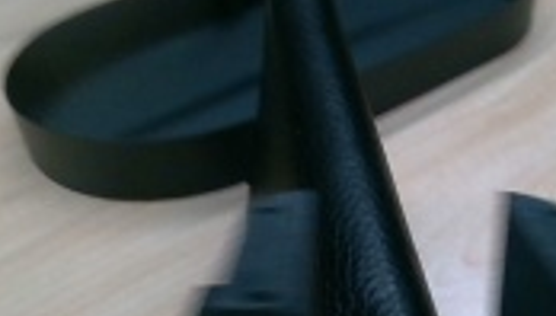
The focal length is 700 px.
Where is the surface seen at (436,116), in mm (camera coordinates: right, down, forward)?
(75, -19, 325)

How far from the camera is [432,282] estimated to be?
0.239m

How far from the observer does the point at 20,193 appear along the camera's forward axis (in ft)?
1.011

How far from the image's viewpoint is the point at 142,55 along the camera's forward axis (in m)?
0.405

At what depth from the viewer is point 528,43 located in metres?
0.374

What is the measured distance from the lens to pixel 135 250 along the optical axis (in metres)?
0.271

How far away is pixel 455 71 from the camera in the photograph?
1.131 feet

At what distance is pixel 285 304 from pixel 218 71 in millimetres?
318

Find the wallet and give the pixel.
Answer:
[333, 148]

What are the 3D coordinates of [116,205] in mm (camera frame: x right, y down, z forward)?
(-66, 21, 295)

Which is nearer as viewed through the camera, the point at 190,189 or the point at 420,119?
the point at 190,189

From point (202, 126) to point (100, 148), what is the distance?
2.77 inches

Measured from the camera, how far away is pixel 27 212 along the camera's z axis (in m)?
0.297

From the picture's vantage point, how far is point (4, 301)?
0.256m

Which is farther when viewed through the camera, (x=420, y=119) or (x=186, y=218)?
(x=420, y=119)

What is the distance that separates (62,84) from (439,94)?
194 millimetres

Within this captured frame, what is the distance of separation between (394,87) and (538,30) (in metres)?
0.116

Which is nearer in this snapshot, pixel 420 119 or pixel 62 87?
pixel 420 119
